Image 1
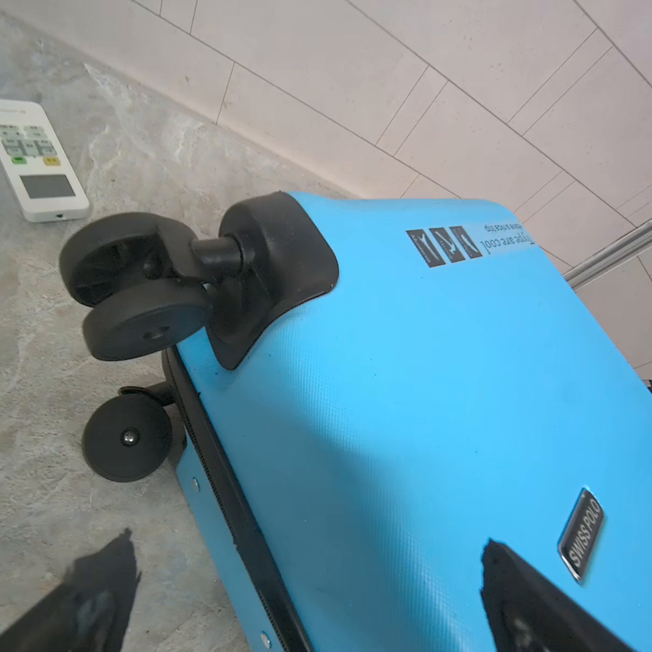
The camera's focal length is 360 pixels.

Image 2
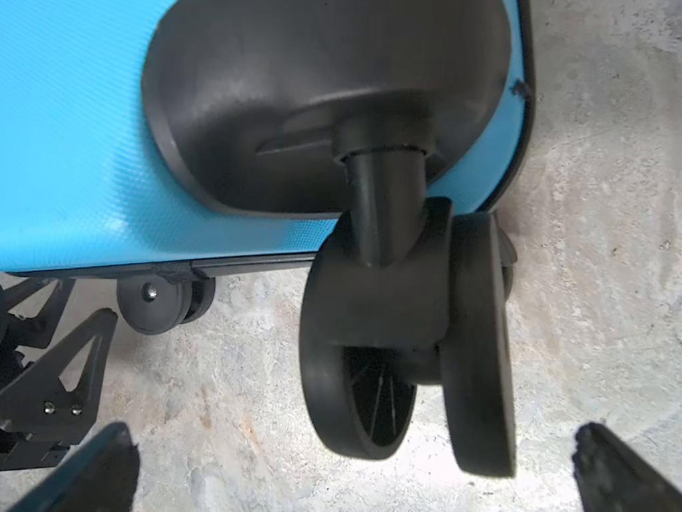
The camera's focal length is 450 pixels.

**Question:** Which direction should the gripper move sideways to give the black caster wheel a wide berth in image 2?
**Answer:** left

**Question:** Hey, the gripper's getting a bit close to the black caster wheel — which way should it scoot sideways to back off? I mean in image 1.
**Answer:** right

